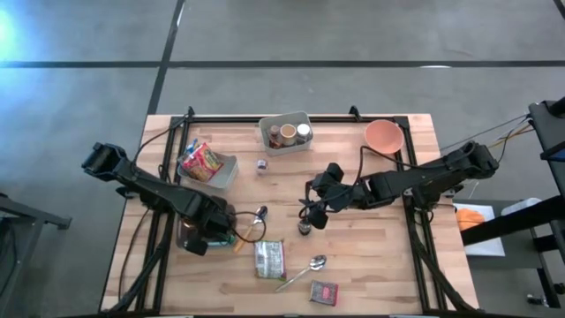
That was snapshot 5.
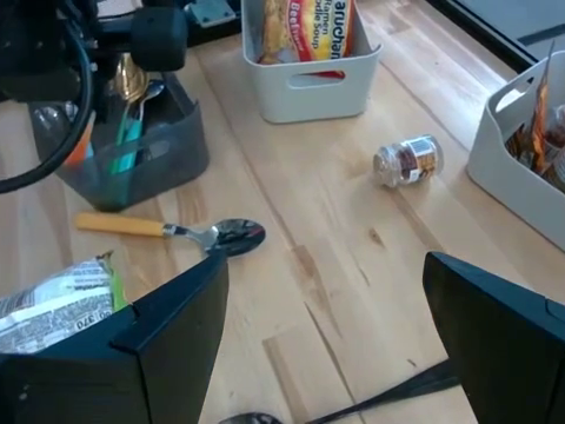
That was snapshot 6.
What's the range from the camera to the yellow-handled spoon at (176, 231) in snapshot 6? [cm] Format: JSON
{"answer_cm": 35.5}

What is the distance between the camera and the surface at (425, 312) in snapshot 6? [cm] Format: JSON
{"answer_cm": 30.3}

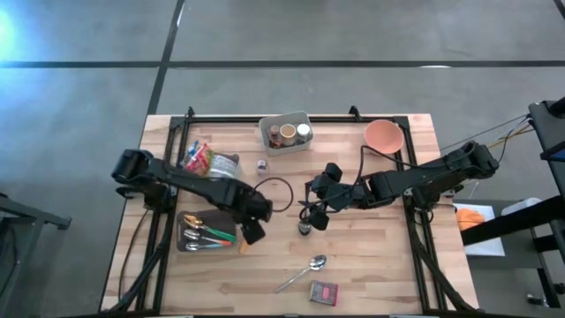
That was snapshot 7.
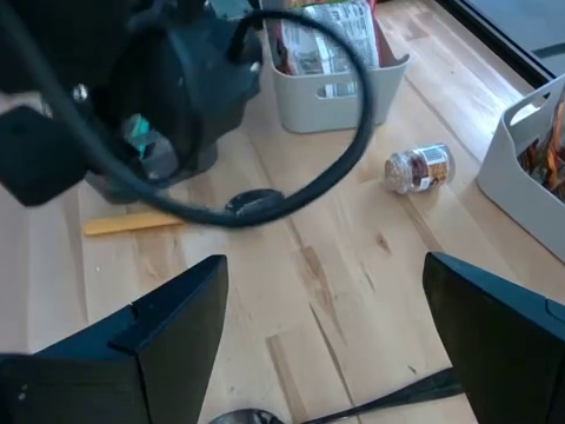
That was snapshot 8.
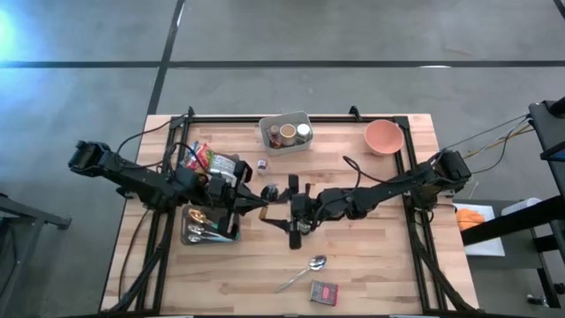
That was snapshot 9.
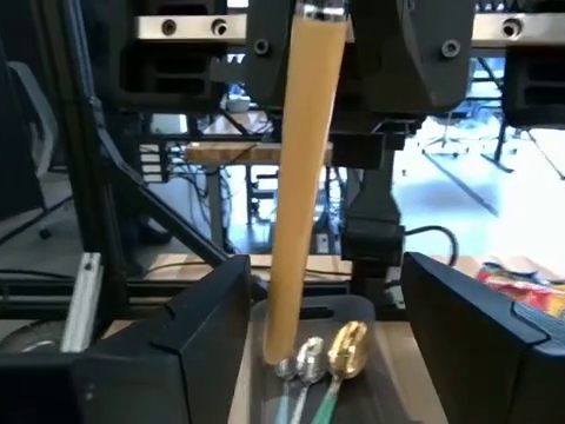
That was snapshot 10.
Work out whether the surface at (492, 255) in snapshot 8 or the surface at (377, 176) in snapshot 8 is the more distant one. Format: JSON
{"answer": "surface at (377, 176) in snapshot 8"}

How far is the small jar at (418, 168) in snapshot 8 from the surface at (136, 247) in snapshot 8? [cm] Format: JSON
{"answer_cm": 26.7}

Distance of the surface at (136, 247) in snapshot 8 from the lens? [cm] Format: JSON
{"answer_cm": 35.5}

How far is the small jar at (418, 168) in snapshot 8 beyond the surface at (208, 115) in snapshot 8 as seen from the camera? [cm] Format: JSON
{"answer_cm": 15.4}

